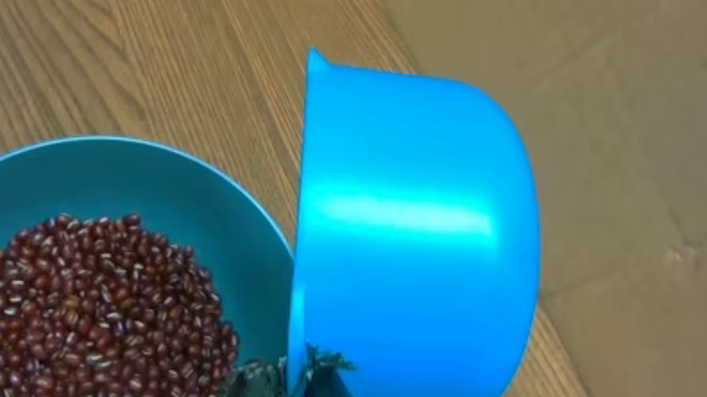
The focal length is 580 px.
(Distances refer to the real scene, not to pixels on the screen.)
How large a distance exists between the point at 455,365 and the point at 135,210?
223mm

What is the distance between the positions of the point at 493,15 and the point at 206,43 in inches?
8.85

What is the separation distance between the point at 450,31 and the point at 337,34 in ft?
0.315

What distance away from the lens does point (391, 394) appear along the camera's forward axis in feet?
0.344

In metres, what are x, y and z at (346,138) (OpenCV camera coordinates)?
(-0.001, -0.011, 0.103)

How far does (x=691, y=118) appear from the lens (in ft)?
1.217

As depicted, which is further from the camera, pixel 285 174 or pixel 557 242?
pixel 557 242

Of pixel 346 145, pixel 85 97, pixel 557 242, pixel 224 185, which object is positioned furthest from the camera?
pixel 557 242

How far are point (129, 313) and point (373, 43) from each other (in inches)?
13.29

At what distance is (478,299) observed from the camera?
0.337 feet

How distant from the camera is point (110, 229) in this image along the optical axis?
0.924ft

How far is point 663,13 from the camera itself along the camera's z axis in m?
0.370

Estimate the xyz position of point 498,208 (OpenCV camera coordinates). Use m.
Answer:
(0.025, 0.002, 0.106)

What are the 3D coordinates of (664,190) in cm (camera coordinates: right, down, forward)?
(20.0, -0.6, 39.2)

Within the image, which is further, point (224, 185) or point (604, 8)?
point (604, 8)

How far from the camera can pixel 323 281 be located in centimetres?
9.6

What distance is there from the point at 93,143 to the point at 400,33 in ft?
1.175

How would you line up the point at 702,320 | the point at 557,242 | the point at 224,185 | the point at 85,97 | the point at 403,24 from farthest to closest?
the point at 403,24 → the point at 557,242 → the point at 702,320 → the point at 85,97 → the point at 224,185

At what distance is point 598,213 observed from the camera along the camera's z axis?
1.416 ft

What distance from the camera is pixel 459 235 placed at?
4.03 inches

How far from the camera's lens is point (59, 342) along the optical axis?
0.249 m

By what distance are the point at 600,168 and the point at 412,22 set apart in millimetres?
212

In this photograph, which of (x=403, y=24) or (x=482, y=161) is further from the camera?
(x=403, y=24)
